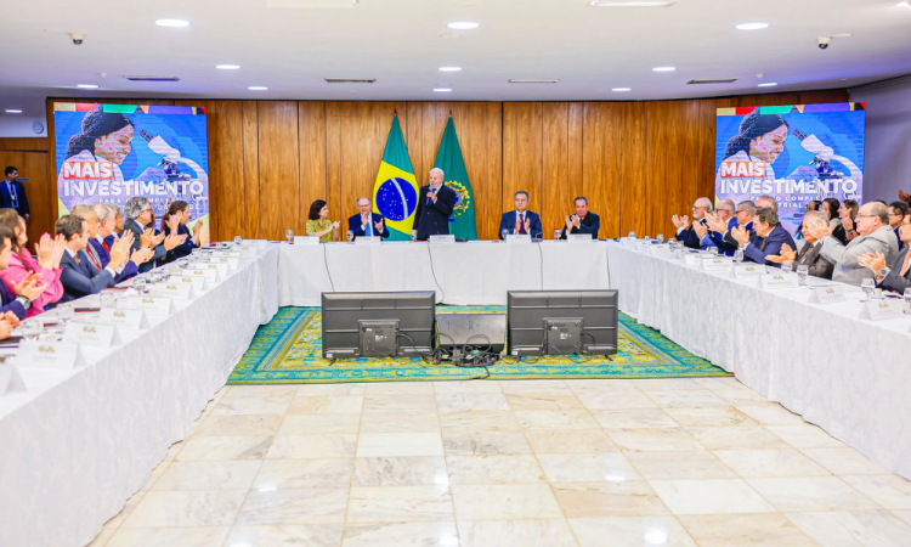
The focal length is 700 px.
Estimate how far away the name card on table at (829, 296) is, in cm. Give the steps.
Endpoints: (809, 298), (844, 298)
Real size ≈ 20.5 cm
Size in pixels = 844 - 809 = 35 px
Distance = focal length × real size / size in pixels = 700 × 20.5 / 35 = 410.0 cm
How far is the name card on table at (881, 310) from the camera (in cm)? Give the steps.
Endpoints: (859, 315), (903, 313)
Real size ≈ 22.3 cm
Size in pixels = √((903 - 859)² + (315 - 313)²) = 44 px
Distance = focal length × real size / size in pixels = 700 × 22.3 / 44 = 354.8 cm
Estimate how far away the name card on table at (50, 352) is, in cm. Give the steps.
Endpoints: (15, 358), (84, 361)
Real size ≈ 26.0 cm
Size in pixels = √((84 - 15)² + (361 - 358)²) = 69 px
Distance = focal length × real size / size in pixels = 700 × 26.0 / 69 = 263.8 cm
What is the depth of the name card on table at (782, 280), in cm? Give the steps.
Endpoints: (759, 281), (798, 279)
Real size ≈ 25.3 cm
Size in pixels = √((798 - 759)² + (281 - 279)²) = 39 px
Distance = focal length × real size / size in pixels = 700 × 25.3 / 39 = 454.1 cm
